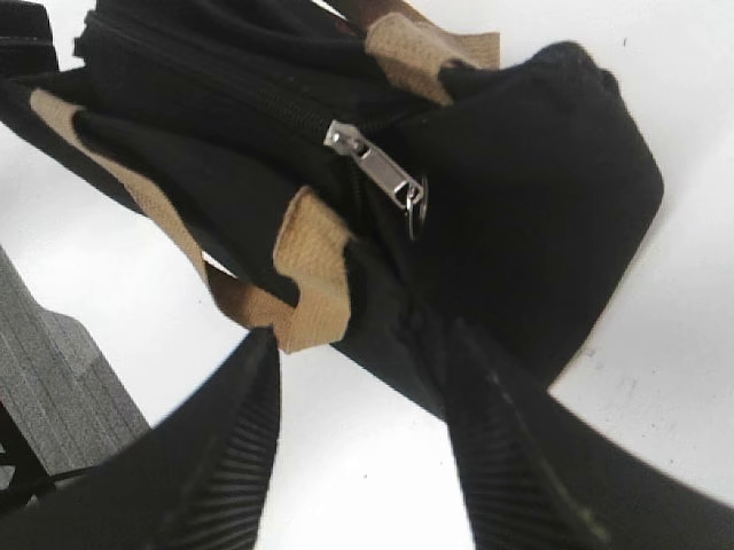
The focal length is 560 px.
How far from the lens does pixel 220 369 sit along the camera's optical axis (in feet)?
0.32

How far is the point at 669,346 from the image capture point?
0.901ft

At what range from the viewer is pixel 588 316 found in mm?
279

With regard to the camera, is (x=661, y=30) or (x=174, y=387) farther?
(x=174, y=387)

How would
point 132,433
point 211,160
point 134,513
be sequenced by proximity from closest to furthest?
1. point 134,513
2. point 211,160
3. point 132,433

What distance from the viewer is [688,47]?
294mm

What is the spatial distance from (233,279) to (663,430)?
0.749 feet

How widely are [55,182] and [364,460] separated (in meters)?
0.35

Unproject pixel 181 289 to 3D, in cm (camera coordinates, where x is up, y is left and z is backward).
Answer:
(-2.5, 13.4, -40.4)

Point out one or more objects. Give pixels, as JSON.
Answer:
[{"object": "bag", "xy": [551, 172]}]

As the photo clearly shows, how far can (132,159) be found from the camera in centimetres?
23.5

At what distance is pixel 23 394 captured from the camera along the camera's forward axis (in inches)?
56.21

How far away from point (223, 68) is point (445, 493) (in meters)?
0.24

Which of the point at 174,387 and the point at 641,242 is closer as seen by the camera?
the point at 641,242

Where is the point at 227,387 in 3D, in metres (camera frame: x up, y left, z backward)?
(-0.021, 0.023, -0.091)

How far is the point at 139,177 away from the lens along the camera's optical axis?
0.802 ft

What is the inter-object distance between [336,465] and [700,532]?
0.30m

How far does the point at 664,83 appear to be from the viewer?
0.972 ft
